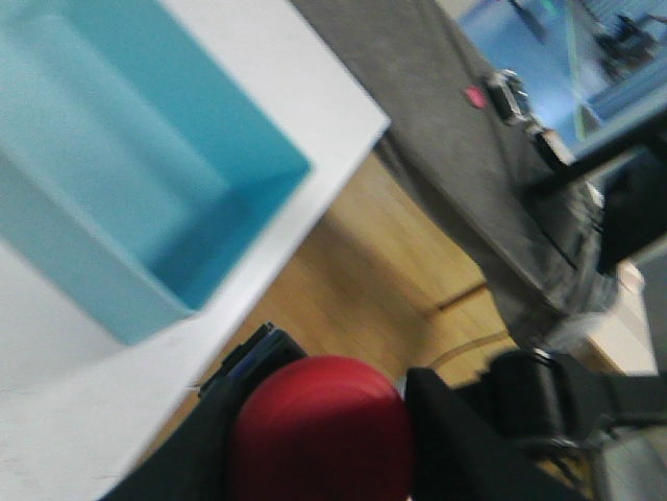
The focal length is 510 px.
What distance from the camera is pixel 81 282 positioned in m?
0.380

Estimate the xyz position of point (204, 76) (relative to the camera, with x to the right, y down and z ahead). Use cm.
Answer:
(-12.8, -14.9, 50.8)

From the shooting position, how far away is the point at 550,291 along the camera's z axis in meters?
1.093

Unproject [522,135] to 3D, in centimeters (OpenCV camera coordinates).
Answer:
(53.9, -26.3, 146.6)

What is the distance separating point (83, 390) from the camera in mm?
382

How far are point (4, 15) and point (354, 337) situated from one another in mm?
1366

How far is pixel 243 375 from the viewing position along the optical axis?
0.209 meters

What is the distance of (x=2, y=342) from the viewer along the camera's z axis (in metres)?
0.359

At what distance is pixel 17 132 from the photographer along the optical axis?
0.416 m

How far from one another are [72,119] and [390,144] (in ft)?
2.246

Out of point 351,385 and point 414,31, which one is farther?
point 414,31

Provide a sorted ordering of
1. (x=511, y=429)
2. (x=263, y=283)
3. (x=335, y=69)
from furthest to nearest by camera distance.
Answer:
1. (x=335, y=69)
2. (x=263, y=283)
3. (x=511, y=429)

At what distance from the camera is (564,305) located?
3.534 ft

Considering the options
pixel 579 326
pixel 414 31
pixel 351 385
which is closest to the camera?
pixel 351 385

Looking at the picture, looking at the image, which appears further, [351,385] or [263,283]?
[263,283]

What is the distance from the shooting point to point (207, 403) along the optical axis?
0.097 metres

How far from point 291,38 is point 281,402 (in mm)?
814

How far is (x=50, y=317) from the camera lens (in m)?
0.387

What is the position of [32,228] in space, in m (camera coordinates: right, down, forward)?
(-0.212, 0.000, 0.363)

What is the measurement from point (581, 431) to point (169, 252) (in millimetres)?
398

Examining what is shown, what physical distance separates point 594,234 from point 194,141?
116.9cm

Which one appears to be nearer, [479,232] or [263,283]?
[263,283]

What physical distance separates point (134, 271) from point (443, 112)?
38.88 inches
